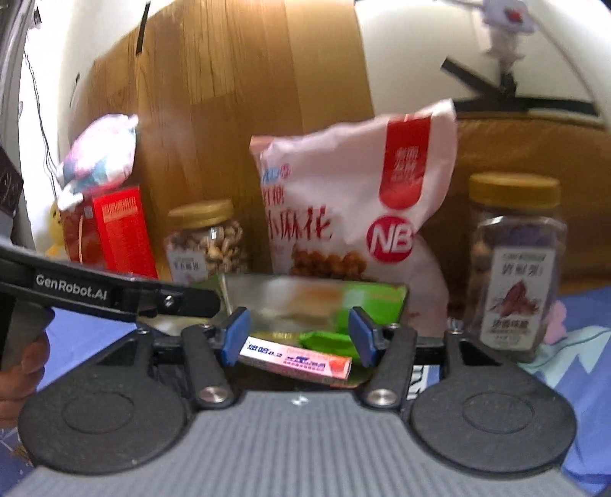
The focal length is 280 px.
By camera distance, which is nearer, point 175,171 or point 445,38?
point 445,38

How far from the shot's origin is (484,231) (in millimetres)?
194

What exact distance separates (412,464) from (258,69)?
1.306ft

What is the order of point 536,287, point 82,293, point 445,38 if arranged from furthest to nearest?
point 445,38
point 536,287
point 82,293

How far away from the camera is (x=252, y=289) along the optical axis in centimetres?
29.6

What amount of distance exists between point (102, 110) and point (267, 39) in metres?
0.437

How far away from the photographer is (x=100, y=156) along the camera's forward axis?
36.1 cm

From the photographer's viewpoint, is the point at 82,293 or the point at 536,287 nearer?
the point at 82,293

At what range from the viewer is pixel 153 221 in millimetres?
493

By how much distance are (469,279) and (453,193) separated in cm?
9.4

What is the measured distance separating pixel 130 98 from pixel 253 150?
0.334 metres

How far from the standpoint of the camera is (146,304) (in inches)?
4.91

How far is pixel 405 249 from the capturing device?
22.9 cm

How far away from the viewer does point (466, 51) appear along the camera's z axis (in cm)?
22.2

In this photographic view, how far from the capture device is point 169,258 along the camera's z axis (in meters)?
0.351

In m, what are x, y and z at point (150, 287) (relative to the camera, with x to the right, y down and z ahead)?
(-0.073, 0.021, 0.128)

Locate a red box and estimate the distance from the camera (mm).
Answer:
(115, 229), 398 mm

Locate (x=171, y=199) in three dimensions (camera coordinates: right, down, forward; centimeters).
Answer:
(-22.0, -7.9, 46.0)
